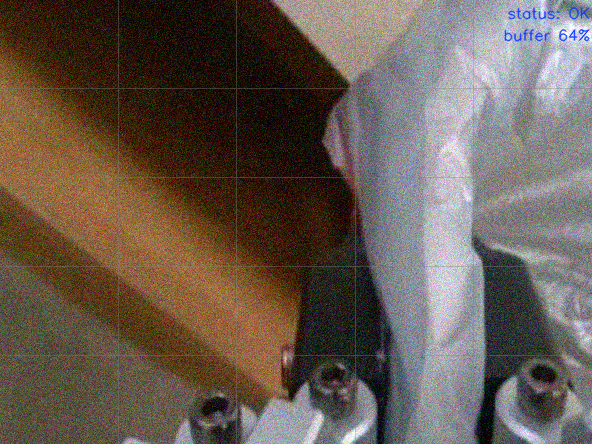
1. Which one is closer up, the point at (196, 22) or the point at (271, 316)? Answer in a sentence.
In the depth comparison of the point at (196, 22) and the point at (271, 316), the closer one is the point at (271, 316).
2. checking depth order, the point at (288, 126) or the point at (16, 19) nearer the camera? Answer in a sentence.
Of the two, the point at (288, 126) and the point at (16, 19), the one nearest the camera is the point at (16, 19).
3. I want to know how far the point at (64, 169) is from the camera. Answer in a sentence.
From where the picture was taken, the point at (64, 169) is about 16.8 inches away.
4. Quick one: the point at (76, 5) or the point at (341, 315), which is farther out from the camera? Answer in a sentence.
As for the point at (341, 315) and the point at (76, 5), the farther away is the point at (76, 5).
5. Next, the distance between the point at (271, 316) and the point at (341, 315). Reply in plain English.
Straight-line distance, the point at (271, 316) to the point at (341, 315): 15.4 inches.
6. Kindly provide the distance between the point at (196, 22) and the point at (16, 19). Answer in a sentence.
The point at (196, 22) and the point at (16, 19) sit about 6.8 inches from each other.
